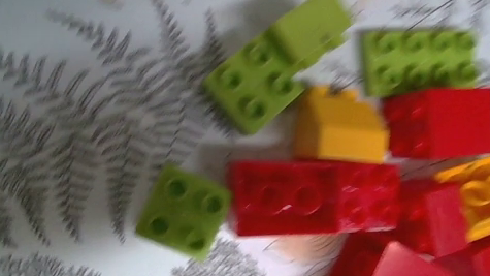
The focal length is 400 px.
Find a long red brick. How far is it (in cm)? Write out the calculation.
Position in the image: (313, 198)
Opposite edges: (314, 160), (314, 234)
Size in pixels = 234 - 160 = 74 px
True size ~ 3.2 cm
Depth = focal length * true size / size in pixels = 400 * 3.2 / 74 = 17.3 cm
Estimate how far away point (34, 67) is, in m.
0.168
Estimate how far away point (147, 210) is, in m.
0.160
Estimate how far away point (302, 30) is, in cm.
16.4
